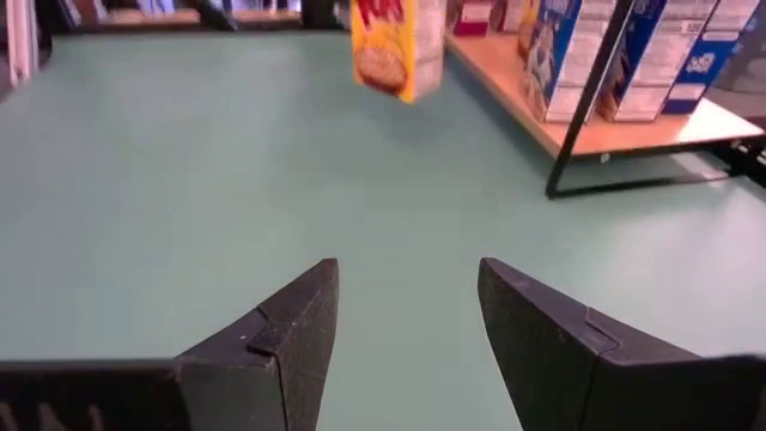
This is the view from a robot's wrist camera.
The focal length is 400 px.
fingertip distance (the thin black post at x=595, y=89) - 22.9 centimeters
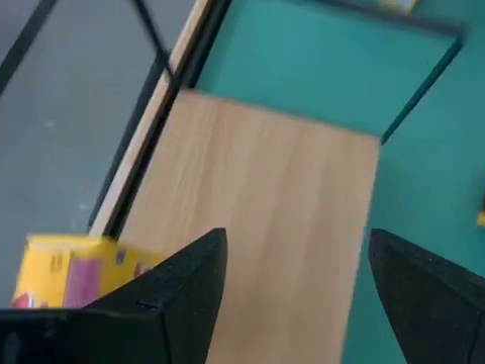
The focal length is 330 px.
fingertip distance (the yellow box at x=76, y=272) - 10.7 centimeters
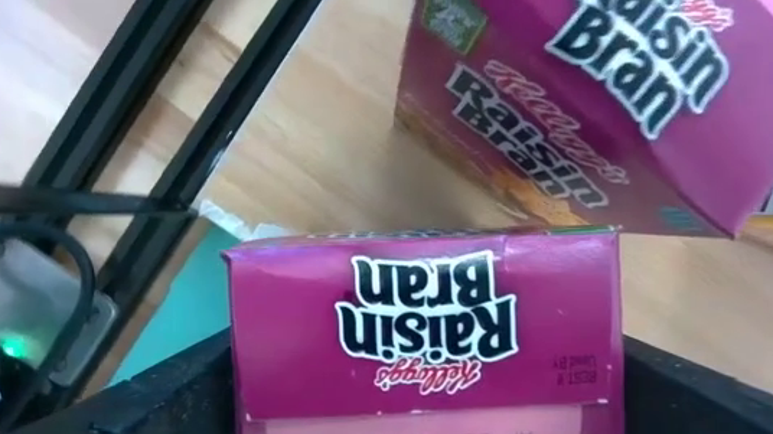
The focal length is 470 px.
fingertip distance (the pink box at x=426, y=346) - 3.2 centimeters
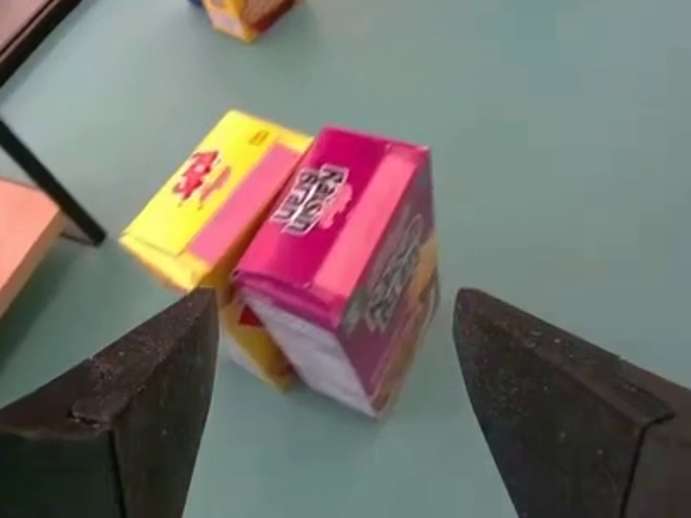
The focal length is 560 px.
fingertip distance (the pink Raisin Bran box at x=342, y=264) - 6.5 centimeters
